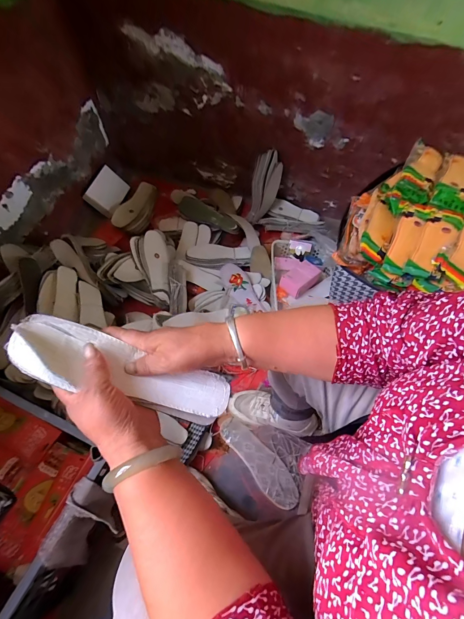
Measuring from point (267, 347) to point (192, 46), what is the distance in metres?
0.99

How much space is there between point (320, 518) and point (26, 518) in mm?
672

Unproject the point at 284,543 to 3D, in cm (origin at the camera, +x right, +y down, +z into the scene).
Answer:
(6.7, 29.8, 32.0)

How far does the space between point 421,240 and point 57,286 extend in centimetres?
89.5

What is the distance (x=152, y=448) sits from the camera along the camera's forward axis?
265mm

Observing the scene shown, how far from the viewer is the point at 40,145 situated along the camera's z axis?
3.092ft

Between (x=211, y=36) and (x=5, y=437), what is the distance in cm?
114.7

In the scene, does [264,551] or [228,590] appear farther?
[264,551]

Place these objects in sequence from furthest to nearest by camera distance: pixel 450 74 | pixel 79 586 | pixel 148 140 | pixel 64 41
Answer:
pixel 148 140
pixel 64 41
pixel 450 74
pixel 79 586

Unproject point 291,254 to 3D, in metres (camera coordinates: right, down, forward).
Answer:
(0.201, -0.161, 0.959)

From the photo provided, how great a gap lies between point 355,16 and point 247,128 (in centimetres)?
37.6

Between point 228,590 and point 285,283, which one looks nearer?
point 228,590

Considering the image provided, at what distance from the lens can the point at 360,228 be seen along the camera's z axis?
0.65 m

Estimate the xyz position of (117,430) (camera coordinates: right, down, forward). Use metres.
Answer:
(-0.104, 0.115, 0.261)

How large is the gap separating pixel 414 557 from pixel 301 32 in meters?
1.03

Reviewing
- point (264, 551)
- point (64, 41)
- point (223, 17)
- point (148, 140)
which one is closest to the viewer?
point (264, 551)

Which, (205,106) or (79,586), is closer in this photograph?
(79,586)

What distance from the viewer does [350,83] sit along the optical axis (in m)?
0.82

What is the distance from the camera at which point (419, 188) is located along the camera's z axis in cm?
66.1

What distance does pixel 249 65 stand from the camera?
90.6 cm

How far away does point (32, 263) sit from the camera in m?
0.84

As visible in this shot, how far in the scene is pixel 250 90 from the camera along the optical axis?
3.066 ft

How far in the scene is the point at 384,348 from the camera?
0.991ft
